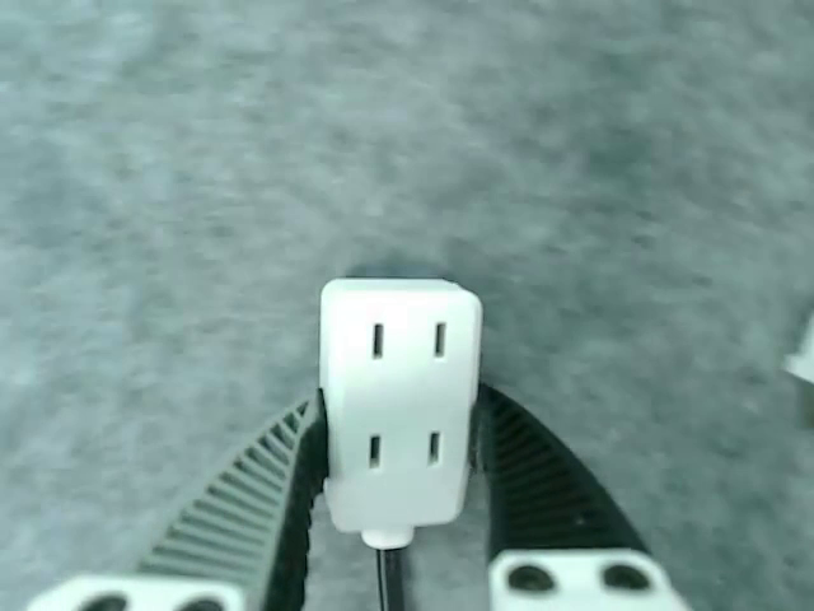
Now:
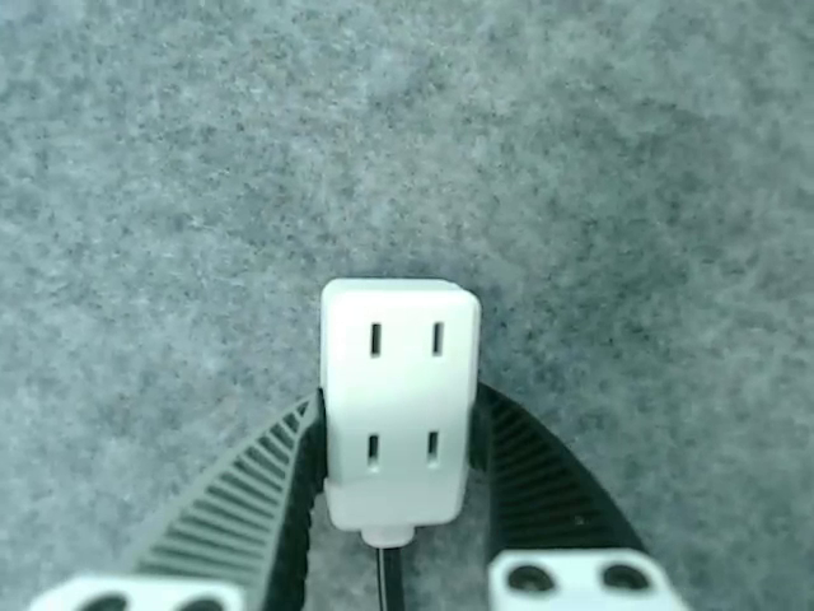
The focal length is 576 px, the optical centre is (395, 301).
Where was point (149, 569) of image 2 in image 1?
on the gripper
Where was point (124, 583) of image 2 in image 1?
on the gripper
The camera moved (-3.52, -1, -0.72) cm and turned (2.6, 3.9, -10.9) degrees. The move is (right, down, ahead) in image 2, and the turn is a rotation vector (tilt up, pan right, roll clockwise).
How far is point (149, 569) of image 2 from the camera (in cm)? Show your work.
Same point in image 1: it moves with the camera, so can't triangulate
Estimated depth ≈ 7.8 cm
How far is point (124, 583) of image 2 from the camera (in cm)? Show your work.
Same point in image 1: it moves with the camera, so can't triangulate
Estimated depth ≈ 7.5 cm
